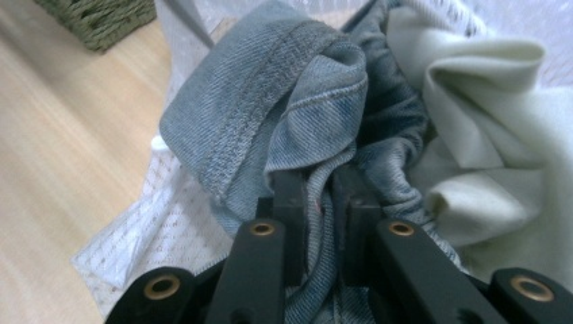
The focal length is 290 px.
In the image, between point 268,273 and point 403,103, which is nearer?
point 268,273

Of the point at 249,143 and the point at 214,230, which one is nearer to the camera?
the point at 249,143

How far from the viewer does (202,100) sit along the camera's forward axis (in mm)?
94

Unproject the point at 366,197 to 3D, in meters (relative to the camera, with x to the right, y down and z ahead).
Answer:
(0.021, 0.009, 0.076)

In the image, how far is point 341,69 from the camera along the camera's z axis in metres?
0.085

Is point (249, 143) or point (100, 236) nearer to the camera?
point (249, 143)

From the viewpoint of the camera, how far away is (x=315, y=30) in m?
0.089

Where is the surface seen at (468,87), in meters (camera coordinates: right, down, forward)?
(0.059, -0.024, 0.094)

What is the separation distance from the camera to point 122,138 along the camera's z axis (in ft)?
0.570

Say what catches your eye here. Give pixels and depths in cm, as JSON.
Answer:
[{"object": "cream cloth", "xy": [488, 135], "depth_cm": 9.5}, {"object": "blue denim garment", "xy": [270, 88], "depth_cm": 8.9}]

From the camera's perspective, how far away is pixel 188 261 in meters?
0.132

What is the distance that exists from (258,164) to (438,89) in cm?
6.4

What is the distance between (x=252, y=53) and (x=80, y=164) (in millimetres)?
137

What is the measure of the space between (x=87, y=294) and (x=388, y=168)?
14.8cm

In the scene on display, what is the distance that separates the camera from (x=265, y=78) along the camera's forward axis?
0.089 meters

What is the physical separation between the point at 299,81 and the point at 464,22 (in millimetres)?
60

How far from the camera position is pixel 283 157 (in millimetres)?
89

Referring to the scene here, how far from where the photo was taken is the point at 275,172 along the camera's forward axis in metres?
0.090
